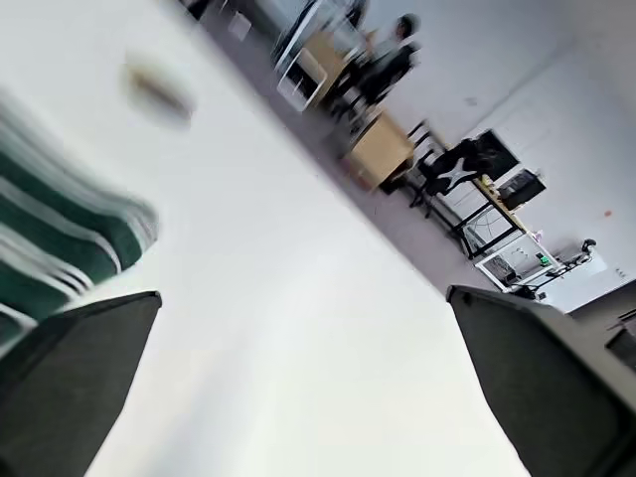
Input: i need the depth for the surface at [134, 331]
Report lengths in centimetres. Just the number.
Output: 8.5
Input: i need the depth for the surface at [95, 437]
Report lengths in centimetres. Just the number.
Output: 6.8
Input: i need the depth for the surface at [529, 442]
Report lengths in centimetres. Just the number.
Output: 6.3
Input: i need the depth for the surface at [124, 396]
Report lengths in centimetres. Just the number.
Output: 8.1
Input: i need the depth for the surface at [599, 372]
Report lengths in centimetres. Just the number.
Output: 4.8
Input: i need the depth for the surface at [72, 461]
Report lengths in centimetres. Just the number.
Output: 6.0
